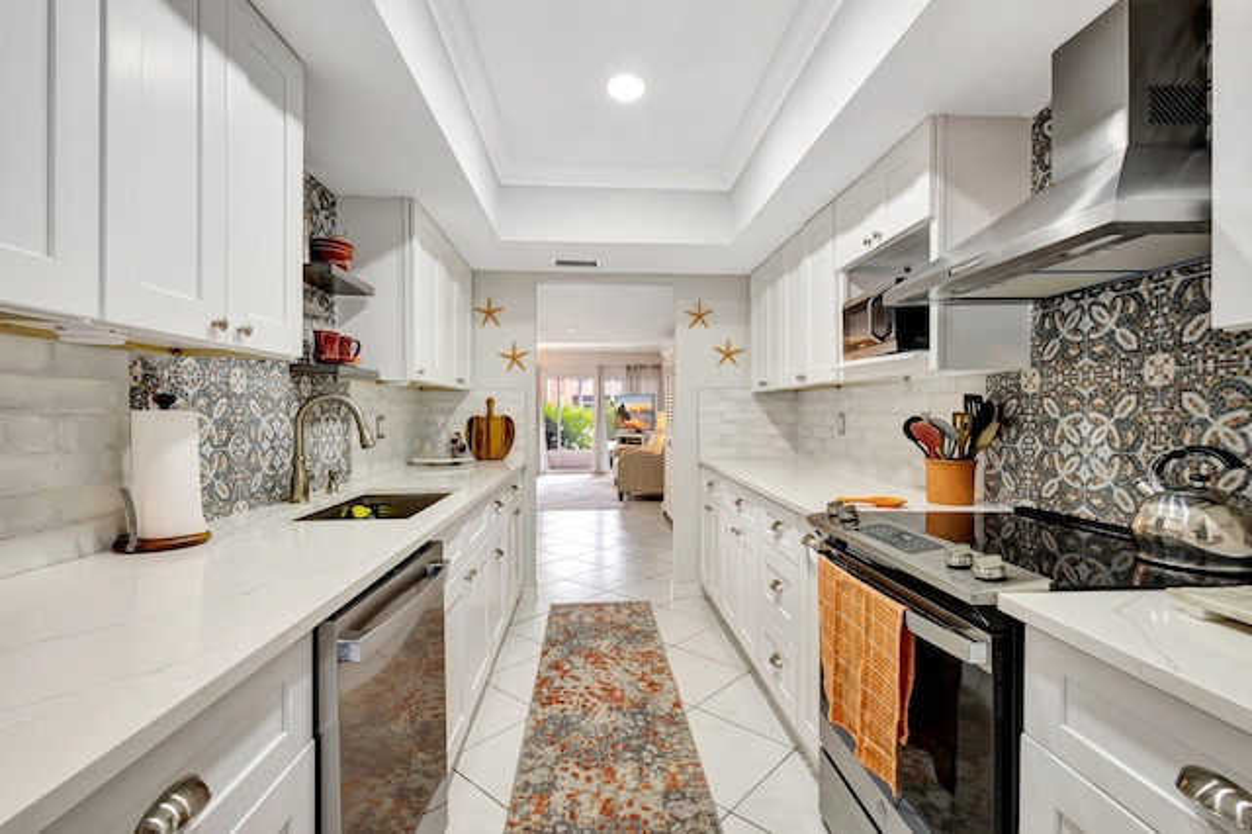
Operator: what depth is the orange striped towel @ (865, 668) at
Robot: 144 cm
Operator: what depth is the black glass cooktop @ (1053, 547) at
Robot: 138 cm
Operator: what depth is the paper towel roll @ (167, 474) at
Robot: 131 cm
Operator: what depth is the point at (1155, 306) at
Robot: 143 cm
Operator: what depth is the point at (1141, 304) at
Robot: 146 cm
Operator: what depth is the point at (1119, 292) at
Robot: 152 cm
